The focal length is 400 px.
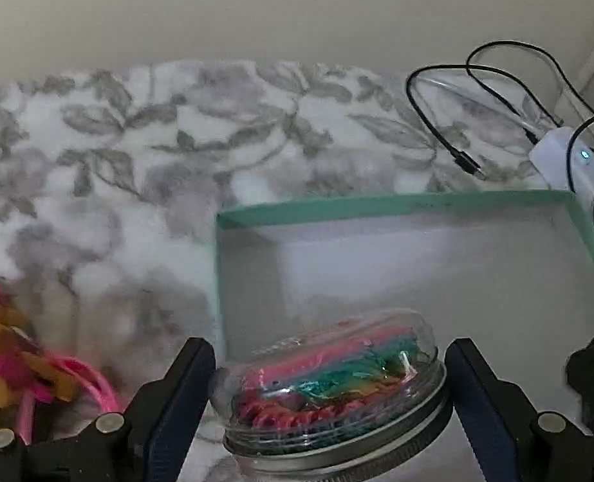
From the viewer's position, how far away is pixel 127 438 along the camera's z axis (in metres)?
0.071

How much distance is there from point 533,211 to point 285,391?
21.8 centimetres

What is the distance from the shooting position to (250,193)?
216 millimetres

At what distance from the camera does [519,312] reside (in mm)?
196

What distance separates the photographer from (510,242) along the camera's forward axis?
22.2 centimetres

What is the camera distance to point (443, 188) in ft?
0.783

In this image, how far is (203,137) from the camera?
24.0 centimetres

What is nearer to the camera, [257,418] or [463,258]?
[257,418]

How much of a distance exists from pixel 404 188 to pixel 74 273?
0.633 ft

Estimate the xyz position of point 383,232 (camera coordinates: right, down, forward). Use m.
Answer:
(0.046, -0.005, 0.209)

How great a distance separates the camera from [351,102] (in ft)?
0.917

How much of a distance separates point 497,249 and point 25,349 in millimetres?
251

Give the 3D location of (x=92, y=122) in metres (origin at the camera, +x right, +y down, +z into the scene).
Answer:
(-0.141, -0.080, 0.237)

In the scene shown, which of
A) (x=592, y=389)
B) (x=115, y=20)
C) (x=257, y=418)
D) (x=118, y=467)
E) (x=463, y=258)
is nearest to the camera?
(x=118, y=467)

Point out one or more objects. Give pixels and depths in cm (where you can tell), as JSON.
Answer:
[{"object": "small clear jar", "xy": [334, 411]}, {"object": "grey leaf-patterned blanket", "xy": [39, 160], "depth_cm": 21.4}]

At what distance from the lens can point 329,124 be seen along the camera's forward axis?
0.261 m

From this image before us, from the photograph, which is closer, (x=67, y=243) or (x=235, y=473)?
(x=235, y=473)

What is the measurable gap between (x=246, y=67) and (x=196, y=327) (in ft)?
0.681
